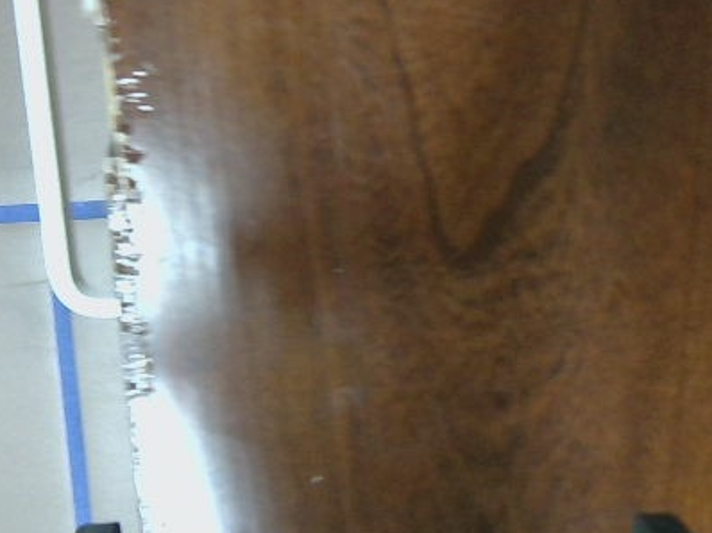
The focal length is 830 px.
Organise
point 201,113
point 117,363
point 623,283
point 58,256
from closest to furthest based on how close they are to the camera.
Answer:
1. point 201,113
2. point 623,283
3. point 58,256
4. point 117,363

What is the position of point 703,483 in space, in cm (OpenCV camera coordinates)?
(11.3, 7.1, 28.0)

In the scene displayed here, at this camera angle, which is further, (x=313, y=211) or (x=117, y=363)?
(x=117, y=363)

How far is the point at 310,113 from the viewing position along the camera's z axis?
24.7 cm

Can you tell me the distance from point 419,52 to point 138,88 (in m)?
0.084

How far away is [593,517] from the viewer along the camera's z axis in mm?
280

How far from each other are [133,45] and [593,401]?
0.181 meters

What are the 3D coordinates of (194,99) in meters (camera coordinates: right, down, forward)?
(-0.048, -0.050, 0.243)

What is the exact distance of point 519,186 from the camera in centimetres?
25.6

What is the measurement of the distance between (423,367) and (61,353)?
277 millimetres

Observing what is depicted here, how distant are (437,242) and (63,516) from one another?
34.2cm

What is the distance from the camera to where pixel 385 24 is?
243 mm

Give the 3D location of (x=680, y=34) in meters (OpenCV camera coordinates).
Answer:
(0.096, -0.069, 0.250)

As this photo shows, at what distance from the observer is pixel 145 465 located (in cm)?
26.7

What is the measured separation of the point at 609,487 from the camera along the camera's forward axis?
0.913 ft

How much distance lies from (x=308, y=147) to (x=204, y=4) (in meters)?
0.052

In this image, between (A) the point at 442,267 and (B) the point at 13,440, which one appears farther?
(B) the point at 13,440

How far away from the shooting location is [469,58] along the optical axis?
24.7cm

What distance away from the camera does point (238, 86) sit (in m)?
0.243

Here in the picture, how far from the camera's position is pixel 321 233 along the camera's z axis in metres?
0.255

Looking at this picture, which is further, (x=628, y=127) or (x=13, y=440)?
(x=13, y=440)

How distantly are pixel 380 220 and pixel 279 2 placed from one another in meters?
0.071

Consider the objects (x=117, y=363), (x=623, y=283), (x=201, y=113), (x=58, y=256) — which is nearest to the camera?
(x=201, y=113)
